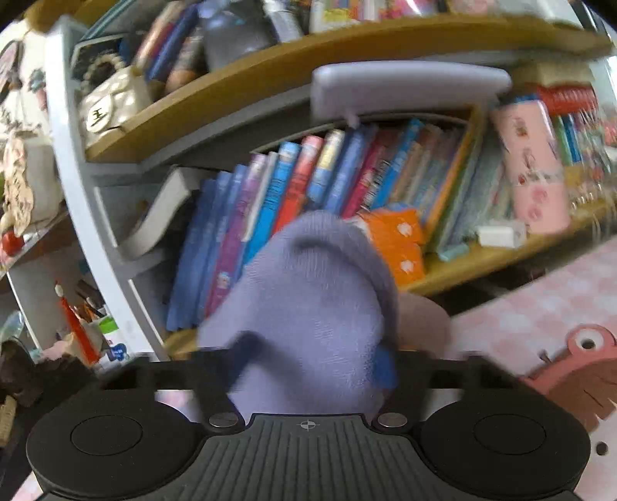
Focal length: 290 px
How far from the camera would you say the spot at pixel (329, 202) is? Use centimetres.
34.3 cm
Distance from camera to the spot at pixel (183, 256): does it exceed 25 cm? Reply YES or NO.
YES
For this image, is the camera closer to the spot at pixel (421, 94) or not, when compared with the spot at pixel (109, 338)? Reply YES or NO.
YES
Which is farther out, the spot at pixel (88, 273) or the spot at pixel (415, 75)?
The spot at pixel (88, 273)
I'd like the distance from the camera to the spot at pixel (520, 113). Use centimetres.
22.8 cm
